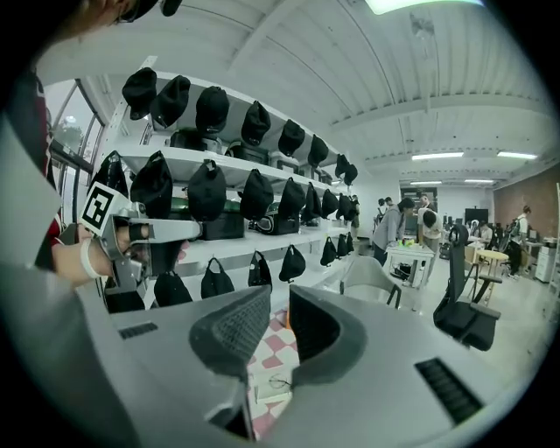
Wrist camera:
distance camera to pixel <311, 136>: 909 millimeters
pixel <170, 280> camera range: 370 millimeters
viewer distance to pixel <325, 136>: 2353 millimeters
